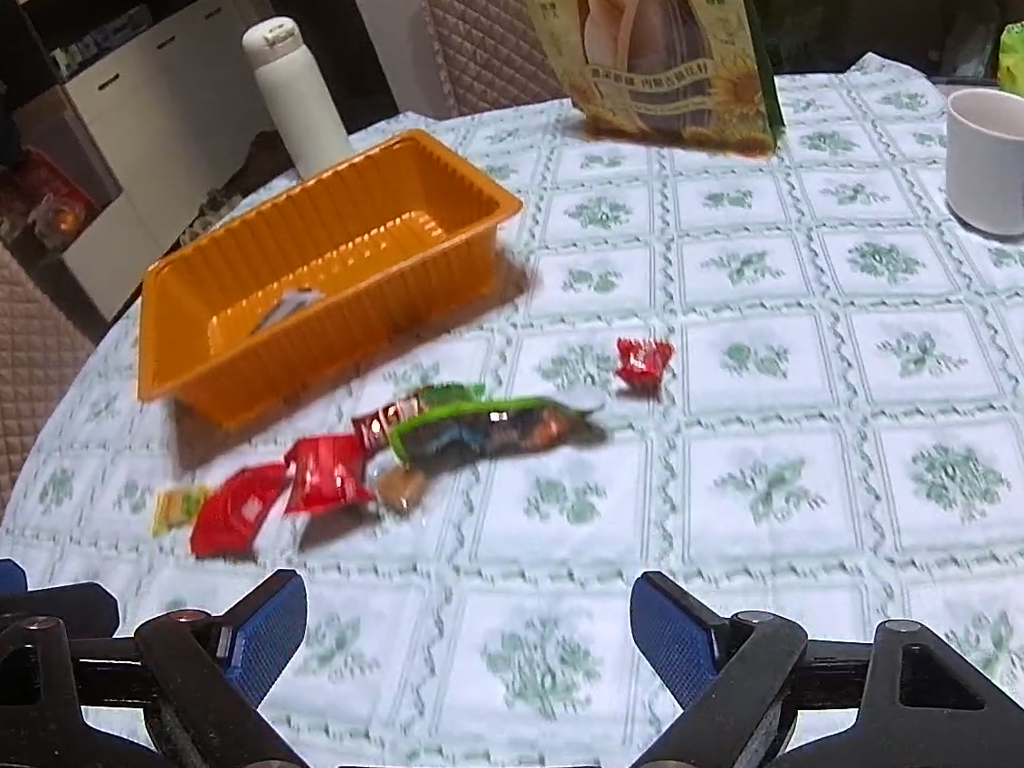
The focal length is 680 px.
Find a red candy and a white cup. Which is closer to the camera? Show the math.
Red candy: pixel (327, 466), depth ≈ 35.1 cm
White cup: pixel (1005, 143), depth ≈ 29.7 cm
Compare the depths: 29.7 < 35.1
Closer to the camera: white cup
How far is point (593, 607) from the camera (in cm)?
28.5
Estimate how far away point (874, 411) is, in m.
0.30
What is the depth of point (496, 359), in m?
0.41
